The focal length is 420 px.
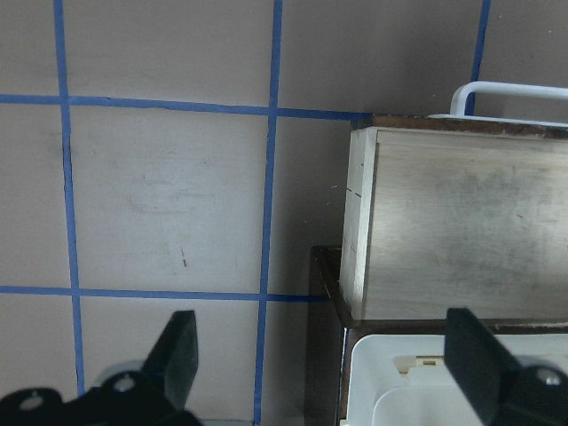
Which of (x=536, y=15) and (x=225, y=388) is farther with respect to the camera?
(x=225, y=388)

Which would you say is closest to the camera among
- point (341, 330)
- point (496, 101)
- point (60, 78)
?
point (341, 330)

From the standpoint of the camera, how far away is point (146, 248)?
1.696 feet

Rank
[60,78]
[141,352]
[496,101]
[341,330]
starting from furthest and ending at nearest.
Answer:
[141,352], [496,101], [60,78], [341,330]

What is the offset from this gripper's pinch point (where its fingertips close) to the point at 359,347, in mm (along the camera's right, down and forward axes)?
(42, 67, 163)

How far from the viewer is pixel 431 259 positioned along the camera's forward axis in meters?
0.408

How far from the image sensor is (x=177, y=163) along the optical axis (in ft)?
1.628

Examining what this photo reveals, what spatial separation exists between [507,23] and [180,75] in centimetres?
38.4

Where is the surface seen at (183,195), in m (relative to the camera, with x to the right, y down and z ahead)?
(-0.131, -0.019, 0.505)

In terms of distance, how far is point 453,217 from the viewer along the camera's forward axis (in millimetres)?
403

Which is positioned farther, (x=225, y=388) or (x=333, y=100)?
(x=225, y=388)

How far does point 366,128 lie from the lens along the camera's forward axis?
0.339 metres

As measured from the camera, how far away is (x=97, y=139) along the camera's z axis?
1.589ft

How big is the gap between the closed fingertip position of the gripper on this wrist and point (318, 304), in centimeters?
31.9

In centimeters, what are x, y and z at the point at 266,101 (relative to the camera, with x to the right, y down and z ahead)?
(-2.9, -12.9, 48.6)

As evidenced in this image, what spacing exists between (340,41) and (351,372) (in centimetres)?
35.5

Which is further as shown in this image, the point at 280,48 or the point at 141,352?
the point at 141,352

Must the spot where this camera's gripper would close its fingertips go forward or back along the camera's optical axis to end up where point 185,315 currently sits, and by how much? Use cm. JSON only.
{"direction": "back", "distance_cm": 2.1}

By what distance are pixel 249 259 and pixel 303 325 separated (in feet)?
0.383

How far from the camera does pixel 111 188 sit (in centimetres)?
49.8

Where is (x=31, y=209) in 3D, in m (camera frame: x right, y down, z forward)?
(-0.313, -0.002, 0.498)

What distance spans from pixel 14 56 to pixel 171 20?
7.05 inches

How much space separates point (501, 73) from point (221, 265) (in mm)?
415

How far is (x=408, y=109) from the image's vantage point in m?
0.499

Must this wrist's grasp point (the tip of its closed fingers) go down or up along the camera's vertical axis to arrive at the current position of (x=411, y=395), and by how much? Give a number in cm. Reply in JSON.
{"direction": "down", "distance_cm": 7.8}

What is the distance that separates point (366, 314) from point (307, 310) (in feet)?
0.478

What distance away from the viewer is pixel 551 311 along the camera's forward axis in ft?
1.389
